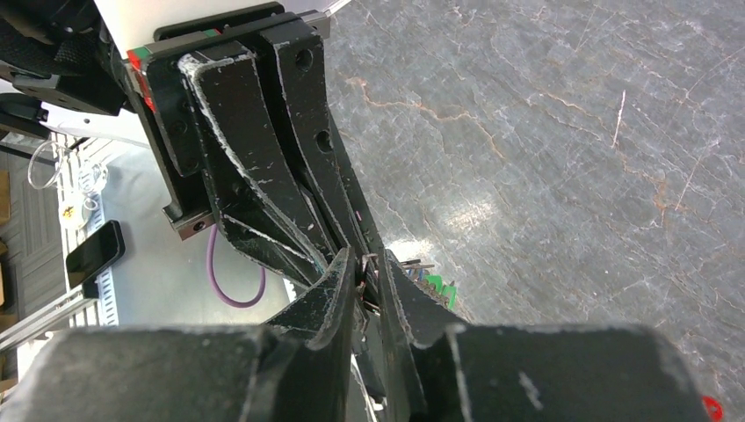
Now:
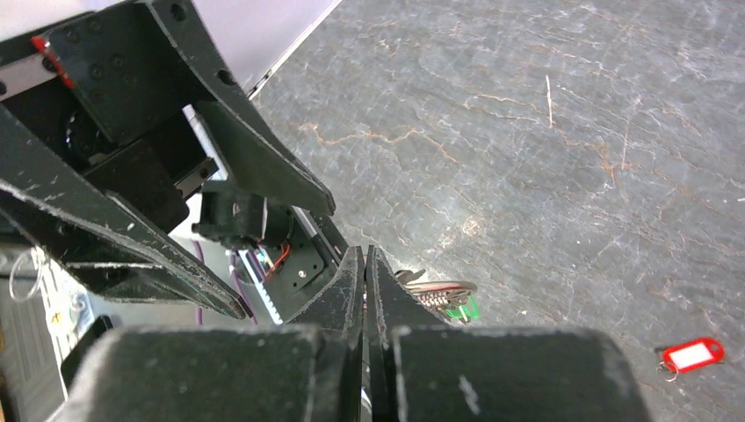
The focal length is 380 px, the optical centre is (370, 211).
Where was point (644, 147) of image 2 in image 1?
[706, 193]
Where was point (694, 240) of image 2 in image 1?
[728, 301]
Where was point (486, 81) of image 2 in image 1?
[557, 80]
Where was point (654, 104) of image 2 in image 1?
[732, 150]
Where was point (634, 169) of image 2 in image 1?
[688, 213]
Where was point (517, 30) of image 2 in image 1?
[606, 32]
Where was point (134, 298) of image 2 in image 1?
moved
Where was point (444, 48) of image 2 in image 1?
[521, 33]
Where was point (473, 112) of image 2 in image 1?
[533, 111]
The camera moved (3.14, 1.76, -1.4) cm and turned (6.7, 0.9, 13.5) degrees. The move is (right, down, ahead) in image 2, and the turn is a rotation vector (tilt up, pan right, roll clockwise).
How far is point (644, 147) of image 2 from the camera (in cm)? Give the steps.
In image 1: (706, 193)
Lens distortion: small
With the camera's turn undone = (706, 193) rotated by (-6.7, -0.9, -13.5) degrees = (684, 161)
Parallax in x = 684 − 644 = 40 px
Pixels from centre = 684 − 370 = 314 px
Depth = (focal length × move right − pixels from centre × move ahead) ÷ parallax = (380 × 3.14 − 314 × (-1.4)) ÷ 40 = (1193.2 − (-439.6)) ÷ 40 = 1632.8 ÷ 40 = 40.8 cm
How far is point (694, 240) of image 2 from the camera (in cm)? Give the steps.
In image 1: (728, 301)
Lens distortion: small
With the camera's turn undone = (728, 301) rotated by (-6.7, -0.9, -13.5) degrees = (741, 260)
Parallax in x = 741 − 694 = 47 px
Pixels from centre = 741 − 370 = 371 px
Depth = (focal length × move right − pixels from centre × move ahead) ÷ parallax = (380 × 3.14 − 371 × (-1.4)) ÷ 47 = (1193.2 − (-519.4)) ÷ 47 = 1712.6 ÷ 47 = 36.4 cm
